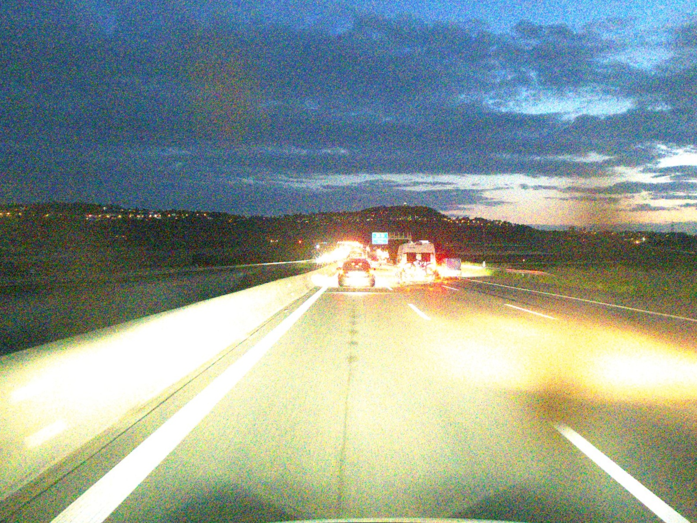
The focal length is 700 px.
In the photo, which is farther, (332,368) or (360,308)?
(360,308)

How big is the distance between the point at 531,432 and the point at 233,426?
8.88ft

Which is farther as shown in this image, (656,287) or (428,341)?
(656,287)

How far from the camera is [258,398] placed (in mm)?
7827

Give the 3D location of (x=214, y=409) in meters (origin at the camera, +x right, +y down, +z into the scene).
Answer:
(-1.36, 1.44, 7.22)

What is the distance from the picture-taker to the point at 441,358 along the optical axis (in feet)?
36.2

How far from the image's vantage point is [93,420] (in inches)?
237

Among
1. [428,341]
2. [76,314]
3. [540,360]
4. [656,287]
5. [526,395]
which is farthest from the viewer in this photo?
[656,287]

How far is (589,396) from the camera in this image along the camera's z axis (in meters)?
7.92

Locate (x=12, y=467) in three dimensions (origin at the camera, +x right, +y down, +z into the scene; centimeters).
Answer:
(-215, 126, 459)

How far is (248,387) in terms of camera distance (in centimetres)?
847

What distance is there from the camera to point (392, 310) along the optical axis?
70.4 feet

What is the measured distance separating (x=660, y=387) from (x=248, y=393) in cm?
503

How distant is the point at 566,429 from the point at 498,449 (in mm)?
1046

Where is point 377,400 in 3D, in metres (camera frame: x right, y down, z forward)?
(0.32, 1.46, 7.74)

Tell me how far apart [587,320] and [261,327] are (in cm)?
844

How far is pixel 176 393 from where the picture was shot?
26.5 ft

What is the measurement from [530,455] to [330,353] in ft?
20.3

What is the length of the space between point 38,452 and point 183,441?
49.8 inches

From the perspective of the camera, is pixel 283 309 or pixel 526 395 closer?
pixel 526 395

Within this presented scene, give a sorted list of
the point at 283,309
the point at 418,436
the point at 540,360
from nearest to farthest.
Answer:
the point at 418,436 → the point at 540,360 → the point at 283,309

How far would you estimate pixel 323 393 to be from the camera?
26.4 ft

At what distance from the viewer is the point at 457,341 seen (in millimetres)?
13320
